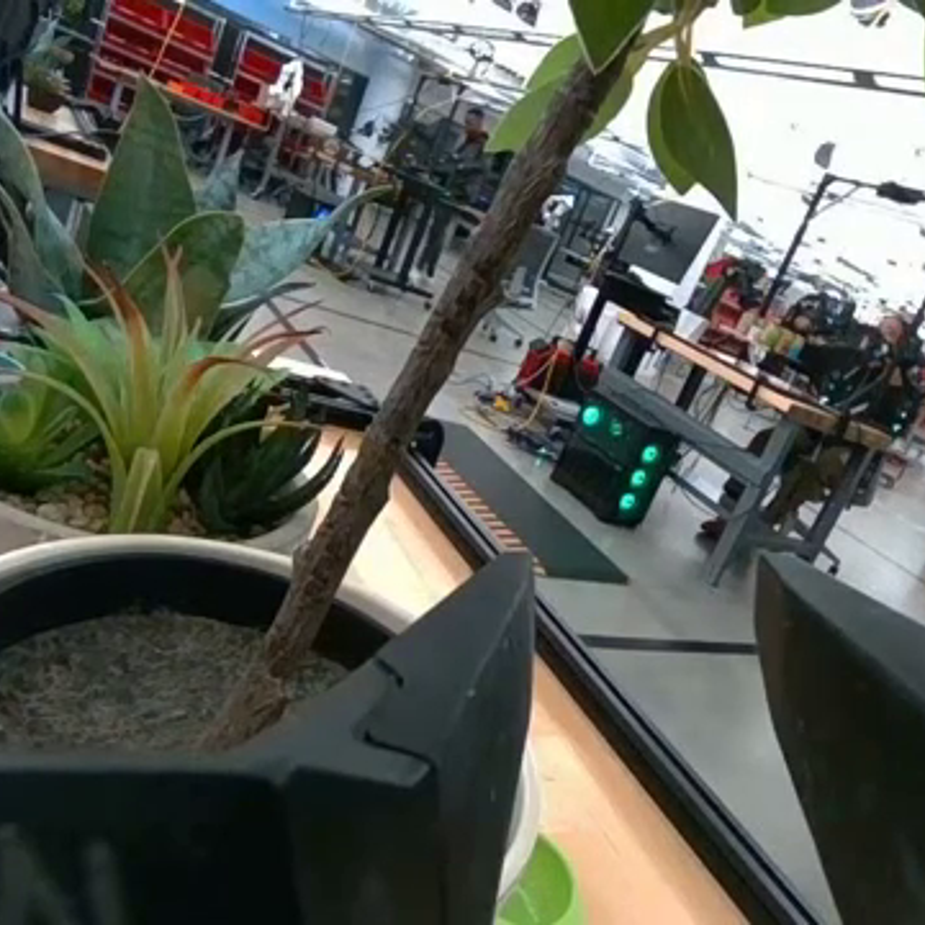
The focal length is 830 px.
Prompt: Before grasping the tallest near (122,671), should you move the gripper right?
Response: No

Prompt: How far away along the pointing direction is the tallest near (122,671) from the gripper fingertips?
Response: 6.5 centimeters

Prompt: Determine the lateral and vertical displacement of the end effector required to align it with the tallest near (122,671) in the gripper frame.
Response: 11.1 centimeters to the left, 5.7 centimeters down

